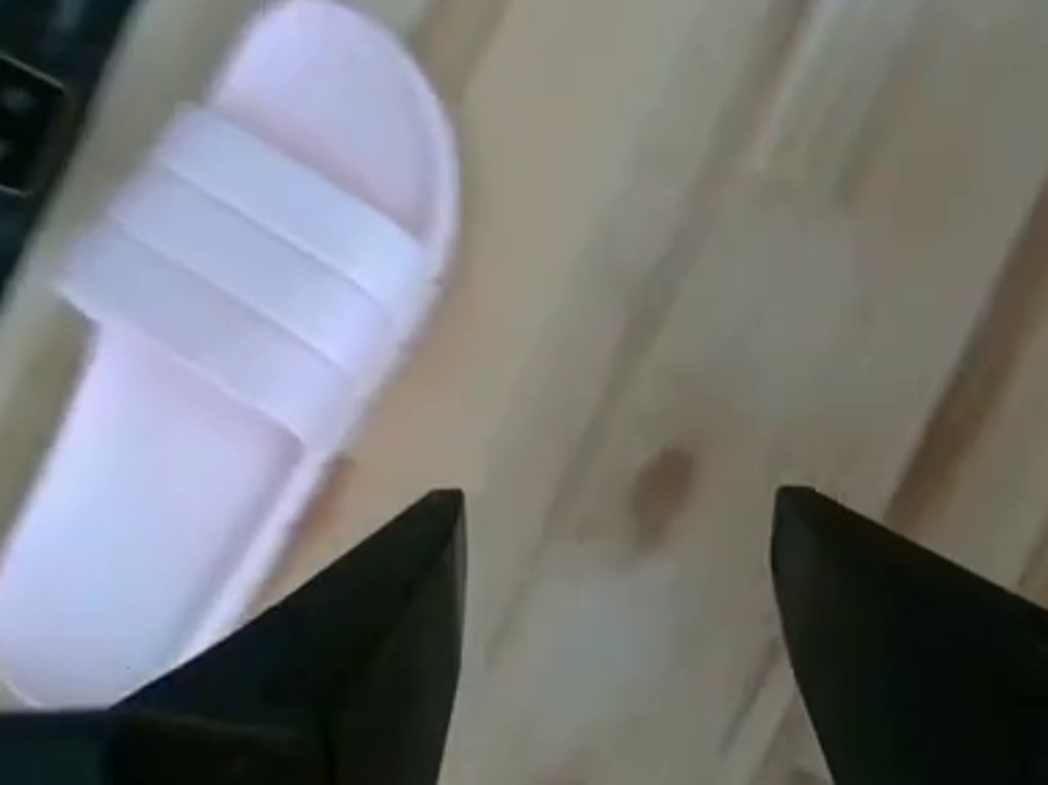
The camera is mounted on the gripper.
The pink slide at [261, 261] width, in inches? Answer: That'd be about 3.8 inches.
